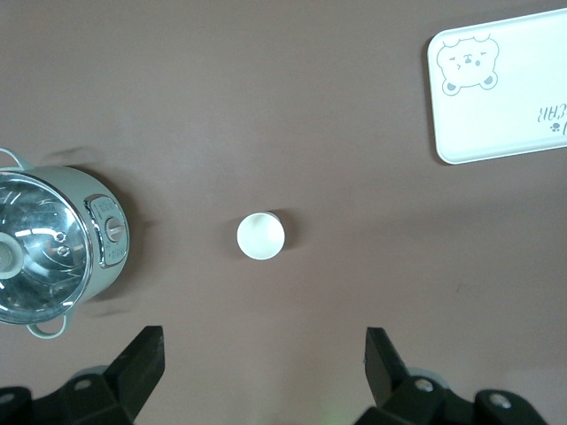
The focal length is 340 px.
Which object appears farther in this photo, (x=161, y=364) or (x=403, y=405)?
(x=161, y=364)

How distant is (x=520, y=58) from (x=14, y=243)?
0.844m

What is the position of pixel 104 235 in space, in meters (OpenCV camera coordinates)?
(-0.286, 0.030, 0.539)

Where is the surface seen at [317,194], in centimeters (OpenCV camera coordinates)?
(5.7, -4.0, 62.4)

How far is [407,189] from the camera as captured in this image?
2.021ft

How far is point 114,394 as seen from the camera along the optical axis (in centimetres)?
10.9

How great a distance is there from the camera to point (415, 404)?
0.095 metres

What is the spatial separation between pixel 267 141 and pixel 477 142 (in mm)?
367

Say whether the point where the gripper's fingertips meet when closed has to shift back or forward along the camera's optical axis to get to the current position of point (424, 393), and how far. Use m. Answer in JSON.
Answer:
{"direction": "back", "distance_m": 0.064}

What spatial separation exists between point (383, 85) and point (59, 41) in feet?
1.868

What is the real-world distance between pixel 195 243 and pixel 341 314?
1.016 feet

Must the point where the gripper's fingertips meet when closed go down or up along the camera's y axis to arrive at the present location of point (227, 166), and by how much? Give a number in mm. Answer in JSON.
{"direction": "up", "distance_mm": 152}

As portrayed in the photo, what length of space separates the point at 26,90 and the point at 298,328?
66.3cm

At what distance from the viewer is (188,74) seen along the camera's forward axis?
59.8cm

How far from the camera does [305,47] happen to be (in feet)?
1.915

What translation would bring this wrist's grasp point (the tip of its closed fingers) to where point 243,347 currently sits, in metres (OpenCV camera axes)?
(-0.075, 0.197, 0.513)

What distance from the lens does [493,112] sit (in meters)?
0.587

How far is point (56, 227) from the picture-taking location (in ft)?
1.930

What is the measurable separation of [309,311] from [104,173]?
1.517 feet

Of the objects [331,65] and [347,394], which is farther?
[347,394]

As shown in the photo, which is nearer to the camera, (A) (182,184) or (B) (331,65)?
(B) (331,65)

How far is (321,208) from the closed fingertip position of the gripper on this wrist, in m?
0.475

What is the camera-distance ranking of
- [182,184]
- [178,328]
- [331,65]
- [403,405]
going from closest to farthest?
[403,405]
[331,65]
[182,184]
[178,328]

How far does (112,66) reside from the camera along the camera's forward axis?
1.969 ft

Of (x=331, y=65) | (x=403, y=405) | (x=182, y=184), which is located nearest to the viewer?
(x=403, y=405)

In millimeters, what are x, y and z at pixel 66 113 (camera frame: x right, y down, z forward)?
(-399, -186, 616)

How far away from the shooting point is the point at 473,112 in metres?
0.588
